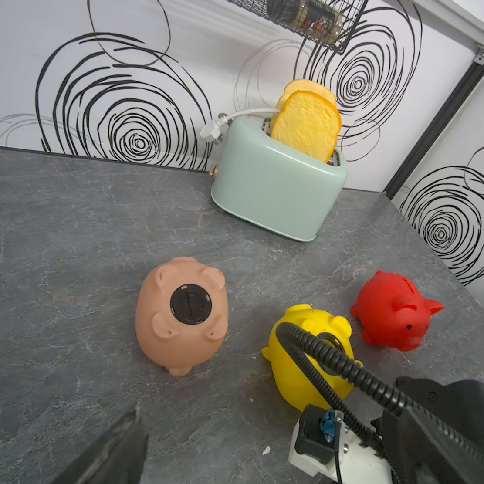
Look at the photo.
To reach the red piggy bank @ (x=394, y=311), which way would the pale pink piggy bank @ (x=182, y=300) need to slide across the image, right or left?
right

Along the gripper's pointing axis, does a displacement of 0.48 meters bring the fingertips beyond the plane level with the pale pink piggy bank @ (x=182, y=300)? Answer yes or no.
yes

